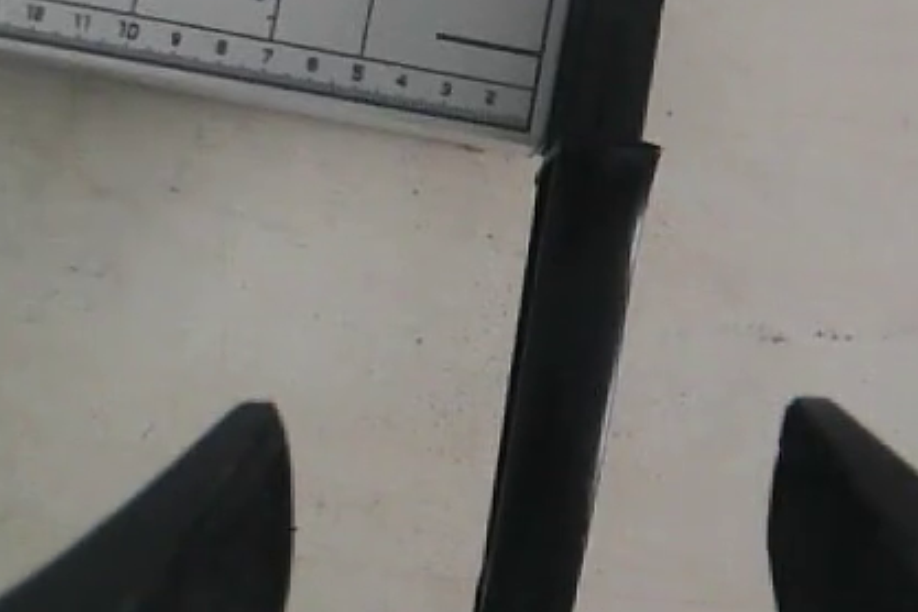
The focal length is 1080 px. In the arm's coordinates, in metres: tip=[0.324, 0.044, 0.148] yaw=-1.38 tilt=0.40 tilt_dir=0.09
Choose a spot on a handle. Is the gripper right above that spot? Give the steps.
Handle: pixel (564, 366)
Where the gripper would land: (495, 337)
Gap right in the picture ≈ 0.010 m
Gap up in the picture ≈ 0.003 m
Picture right, in the arm's axes = (cos(yaw), sin(yaw)) = (cos(-1.38), sin(-1.38)) = (0.190, -0.982)
Picture up, in the arm's axes = (-sin(yaw), cos(yaw)) = (0.982, 0.190)
Move = gap right * picture right + gap up * picture up = 0.010 * (0.190, -0.982) + 0.003 * (0.982, 0.190) = (0.005, -0.009) m
Target = tip + move = (0.324, 0.044) + (0.005, -0.009) = (0.329, 0.035) m
Length of the move = sqrt(0.005^2 + (-0.009)^2) = 0.010 m
Lined up (within 0.02 m)? 0.010 < 0.02, so yes
